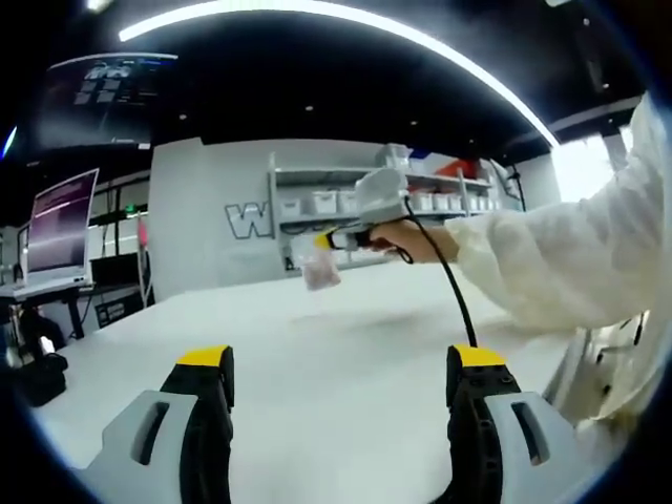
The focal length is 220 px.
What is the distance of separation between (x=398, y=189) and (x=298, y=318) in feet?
0.998

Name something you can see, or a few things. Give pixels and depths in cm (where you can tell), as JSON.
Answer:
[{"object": "worktop", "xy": [336, 357], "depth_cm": 24.8}, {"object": "resealable bag", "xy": [317, 269], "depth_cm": 40.8}, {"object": "black cable", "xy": [453, 281]}, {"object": "white sleeve", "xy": [572, 257]}]

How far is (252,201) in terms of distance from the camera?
2.583 m

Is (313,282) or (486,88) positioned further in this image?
(486,88)

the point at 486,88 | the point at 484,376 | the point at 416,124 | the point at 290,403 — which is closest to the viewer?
the point at 484,376

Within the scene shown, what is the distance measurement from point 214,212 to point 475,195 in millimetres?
4077

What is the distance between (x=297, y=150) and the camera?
279.9 centimetres

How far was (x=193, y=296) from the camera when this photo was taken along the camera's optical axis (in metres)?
0.806

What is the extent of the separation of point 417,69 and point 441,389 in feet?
9.680

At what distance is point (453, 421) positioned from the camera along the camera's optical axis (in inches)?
2.30

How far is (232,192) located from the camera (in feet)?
8.232

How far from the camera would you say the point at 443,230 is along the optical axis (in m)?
0.282

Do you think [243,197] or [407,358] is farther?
[243,197]

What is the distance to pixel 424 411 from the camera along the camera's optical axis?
0.419ft

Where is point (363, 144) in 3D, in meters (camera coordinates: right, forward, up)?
(0.359, 3.129, 1.649)

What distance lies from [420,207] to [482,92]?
2.051 metres

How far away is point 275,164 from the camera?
269.5 centimetres

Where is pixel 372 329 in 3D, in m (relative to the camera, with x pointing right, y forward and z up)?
(0.049, 0.328, -0.121)
